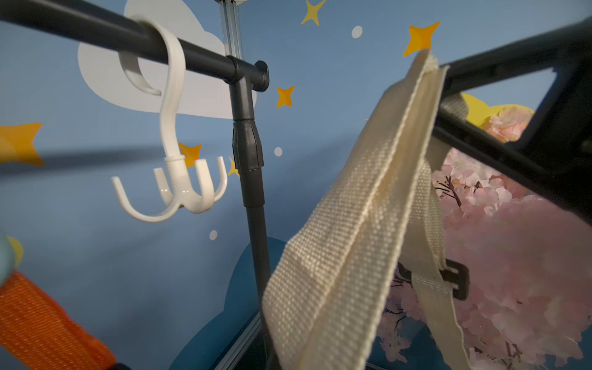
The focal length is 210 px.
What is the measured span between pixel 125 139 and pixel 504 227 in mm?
539

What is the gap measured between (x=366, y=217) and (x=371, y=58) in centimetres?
52.7

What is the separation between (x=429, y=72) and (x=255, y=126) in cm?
17.7

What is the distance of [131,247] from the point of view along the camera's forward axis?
0.371m

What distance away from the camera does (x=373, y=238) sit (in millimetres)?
61

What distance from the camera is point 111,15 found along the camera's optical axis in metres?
0.118

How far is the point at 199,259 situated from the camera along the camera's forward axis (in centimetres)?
50.6

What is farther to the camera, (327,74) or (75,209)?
(327,74)

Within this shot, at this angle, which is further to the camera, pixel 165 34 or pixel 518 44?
pixel 165 34

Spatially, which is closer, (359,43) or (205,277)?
(359,43)

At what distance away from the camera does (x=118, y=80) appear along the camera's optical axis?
0.336m

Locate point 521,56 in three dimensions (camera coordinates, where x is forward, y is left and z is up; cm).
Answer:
(7.5, -8.2, 4.8)

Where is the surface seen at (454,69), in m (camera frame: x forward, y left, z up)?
(0.085, -0.067, 0.050)

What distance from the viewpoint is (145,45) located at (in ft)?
0.435

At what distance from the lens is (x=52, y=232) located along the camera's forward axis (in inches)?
11.14

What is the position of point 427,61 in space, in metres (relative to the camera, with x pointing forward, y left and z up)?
(0.085, -0.056, 0.053)

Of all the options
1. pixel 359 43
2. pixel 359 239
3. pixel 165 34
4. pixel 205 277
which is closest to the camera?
pixel 359 239

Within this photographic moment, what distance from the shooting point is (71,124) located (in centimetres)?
29.2

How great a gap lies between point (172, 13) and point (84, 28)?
0.419 m

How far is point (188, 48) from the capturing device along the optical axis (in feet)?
0.514

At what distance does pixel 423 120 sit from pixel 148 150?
1.456 feet

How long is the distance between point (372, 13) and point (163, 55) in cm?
49.2

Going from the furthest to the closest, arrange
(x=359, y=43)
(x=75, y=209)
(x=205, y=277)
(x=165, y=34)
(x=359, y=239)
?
(x=205, y=277), (x=359, y=43), (x=75, y=209), (x=165, y=34), (x=359, y=239)
